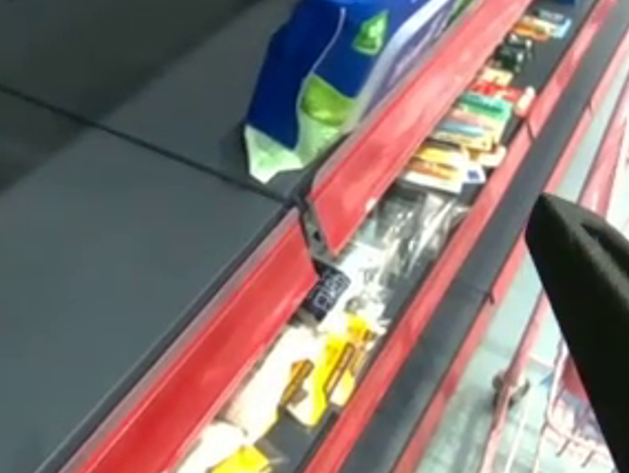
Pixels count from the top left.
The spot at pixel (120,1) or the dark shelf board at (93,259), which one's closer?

The dark shelf board at (93,259).

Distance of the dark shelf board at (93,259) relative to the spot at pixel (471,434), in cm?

approx 113.5 cm

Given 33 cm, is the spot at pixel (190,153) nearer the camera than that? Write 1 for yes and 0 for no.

0

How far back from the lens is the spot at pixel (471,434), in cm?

135.8 cm from the camera.

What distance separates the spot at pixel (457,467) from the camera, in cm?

130.4 cm from the camera.

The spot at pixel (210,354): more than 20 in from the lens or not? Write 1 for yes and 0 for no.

0

